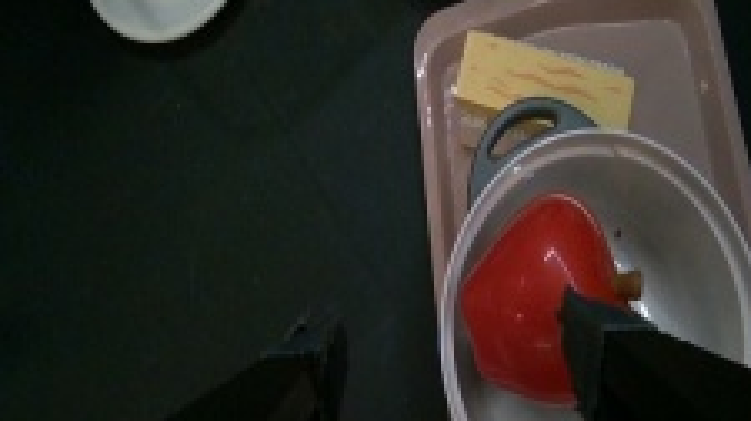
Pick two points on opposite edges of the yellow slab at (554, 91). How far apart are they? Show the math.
Actual span ≈ 7.5 cm
Opposite edges: (459, 68), (628, 110)
Apparent span = √((628 − 459)² + (110 − 68)²) = 174 px
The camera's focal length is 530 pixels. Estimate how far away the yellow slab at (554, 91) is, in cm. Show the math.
Depth = focal length × actual span / apparent span = 530 × 7.5 / 174 = 22.8 cm
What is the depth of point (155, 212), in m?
0.283
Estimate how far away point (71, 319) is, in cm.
27.6
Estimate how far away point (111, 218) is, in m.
0.284
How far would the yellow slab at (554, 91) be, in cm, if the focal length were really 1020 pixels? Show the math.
Depth = focal length × actual span / apparent span = 1020 × 7.5 / 174 = 44.0 cm
